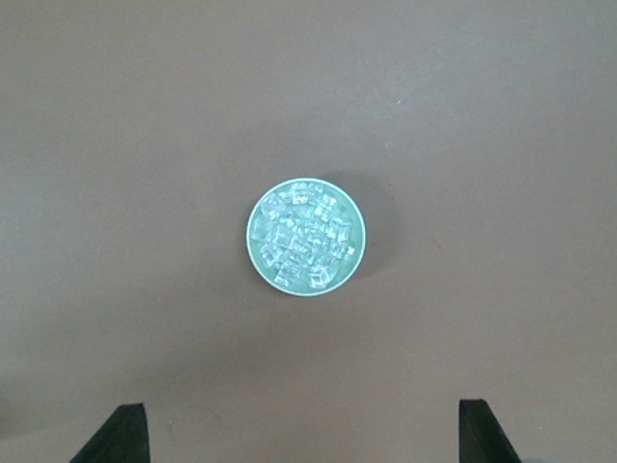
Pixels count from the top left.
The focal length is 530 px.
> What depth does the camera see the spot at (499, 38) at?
0.605m.
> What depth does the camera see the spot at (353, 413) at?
0.675m.
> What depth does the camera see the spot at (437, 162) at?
0.628m.
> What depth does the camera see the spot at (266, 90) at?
0.629m.
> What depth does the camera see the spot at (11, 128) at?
0.652m.
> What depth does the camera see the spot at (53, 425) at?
0.699m.
